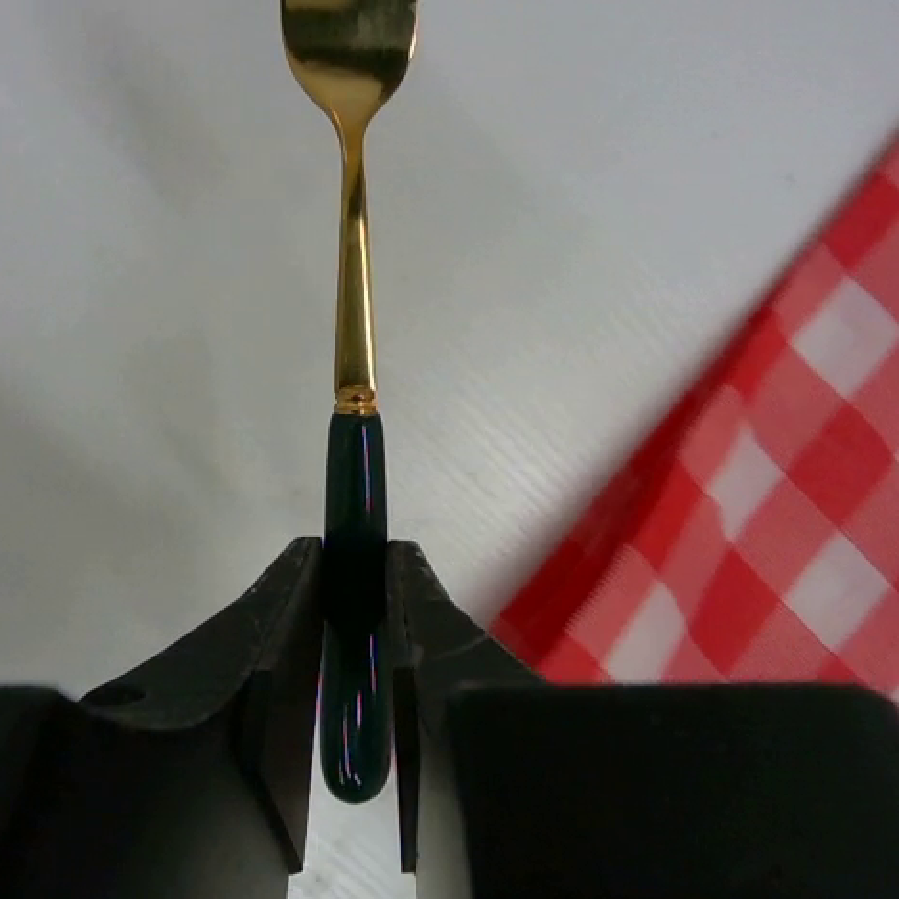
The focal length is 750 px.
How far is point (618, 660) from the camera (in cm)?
21.3
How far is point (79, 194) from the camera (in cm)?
20.4
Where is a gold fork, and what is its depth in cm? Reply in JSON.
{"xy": [347, 46], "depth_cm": 13.0}
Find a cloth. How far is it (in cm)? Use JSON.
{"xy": [804, 528], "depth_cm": 25.0}
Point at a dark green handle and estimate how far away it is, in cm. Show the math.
Location: (357, 694)
Edges: (356, 416), (356, 802)
Size in pixels = 802 - 416 = 386 px
Physical size ≈ 7.8 cm
Depth = focal length * physical size / size in pixels = 750 * 7.8 / 386 = 15.2 cm
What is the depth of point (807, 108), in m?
0.246
